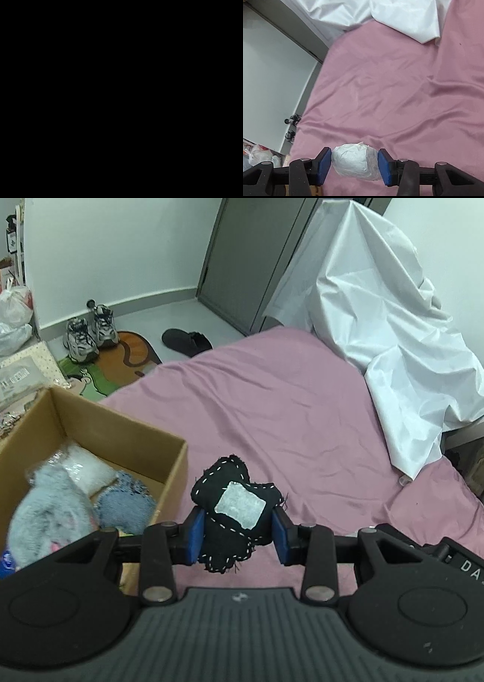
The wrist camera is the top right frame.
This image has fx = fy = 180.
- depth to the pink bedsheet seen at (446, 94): 0.235 meters.
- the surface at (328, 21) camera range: 0.532 meters.
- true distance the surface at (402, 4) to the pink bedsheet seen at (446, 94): 0.299 meters.
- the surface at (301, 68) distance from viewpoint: 1.483 meters.
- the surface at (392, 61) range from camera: 0.348 meters.
